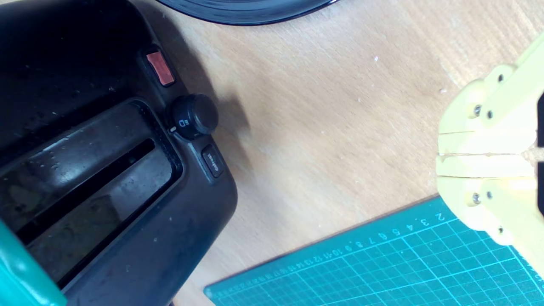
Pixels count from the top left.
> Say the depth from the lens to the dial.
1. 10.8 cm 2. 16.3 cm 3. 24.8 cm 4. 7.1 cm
3. 24.8 cm
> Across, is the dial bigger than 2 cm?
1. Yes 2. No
1. Yes
